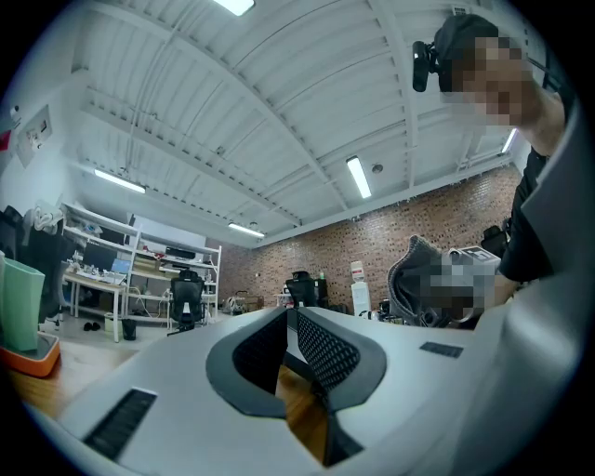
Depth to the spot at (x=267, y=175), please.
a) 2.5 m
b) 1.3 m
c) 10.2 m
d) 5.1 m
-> a) 2.5 m
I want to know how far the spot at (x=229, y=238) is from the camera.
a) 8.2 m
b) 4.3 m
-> b) 4.3 m
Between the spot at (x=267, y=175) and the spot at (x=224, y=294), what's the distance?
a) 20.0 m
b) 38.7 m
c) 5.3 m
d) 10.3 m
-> c) 5.3 m
